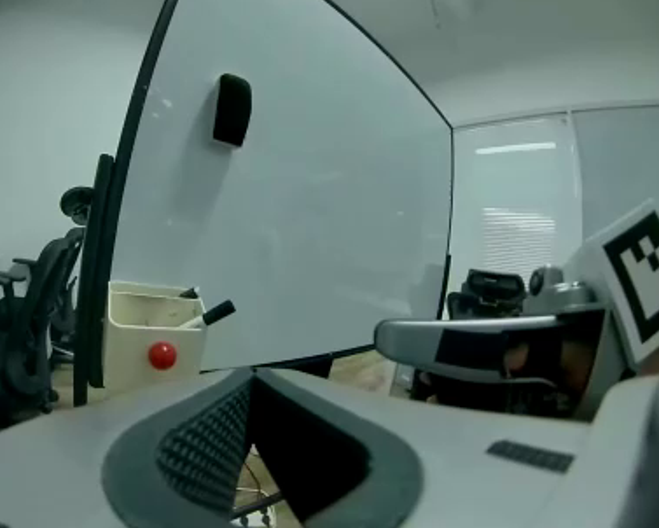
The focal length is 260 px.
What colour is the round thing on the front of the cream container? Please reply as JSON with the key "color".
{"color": "red"}
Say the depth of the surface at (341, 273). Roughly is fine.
0.61m
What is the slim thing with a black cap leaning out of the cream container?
It is a marker pen.
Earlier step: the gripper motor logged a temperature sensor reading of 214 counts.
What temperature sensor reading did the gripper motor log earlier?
The gripper motor logged a reading of 214 counts.
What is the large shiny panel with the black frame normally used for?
It is used for writing or drawing things that can be wiped off later.
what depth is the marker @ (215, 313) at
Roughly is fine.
0.28m
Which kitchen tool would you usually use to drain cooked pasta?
A colander
